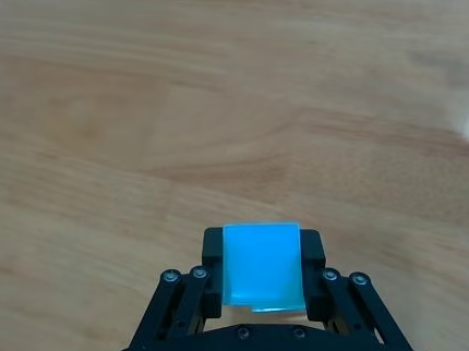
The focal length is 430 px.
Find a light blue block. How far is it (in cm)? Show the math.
Pixel: (263, 277)
Opposite edges: (261, 224), (264, 311)
Size in pixels = √((264 − 261)² + (311 − 224)²) = 87 px
Real size ≈ 3.1 cm
Depth = focal length × real size ÷ size in pixels = 430 × 3.1 ÷ 87 = 15.3 cm
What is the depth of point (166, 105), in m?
0.329
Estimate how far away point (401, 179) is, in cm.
27.4
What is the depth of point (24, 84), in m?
0.364
